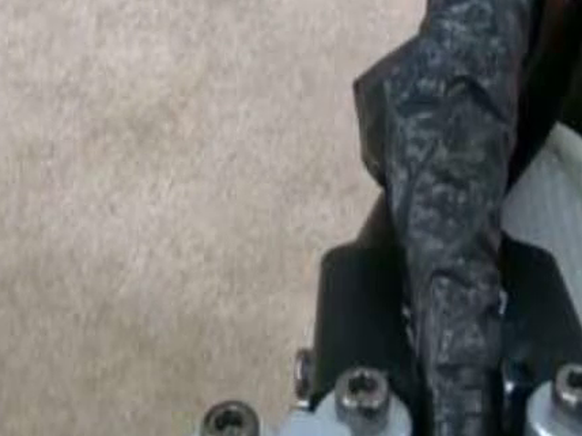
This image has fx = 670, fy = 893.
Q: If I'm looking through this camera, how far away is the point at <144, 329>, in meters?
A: Roughly 0.582 meters.
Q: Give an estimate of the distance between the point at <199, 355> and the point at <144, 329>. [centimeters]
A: Best guess: 5.0 centimeters.
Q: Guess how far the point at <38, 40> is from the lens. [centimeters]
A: About 75.7 centimeters from the camera.
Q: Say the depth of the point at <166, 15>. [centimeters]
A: About 79.5 centimeters from the camera.
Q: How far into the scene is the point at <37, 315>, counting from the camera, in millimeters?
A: 582 millimeters, roughly.
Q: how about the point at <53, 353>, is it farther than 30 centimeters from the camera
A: Yes.
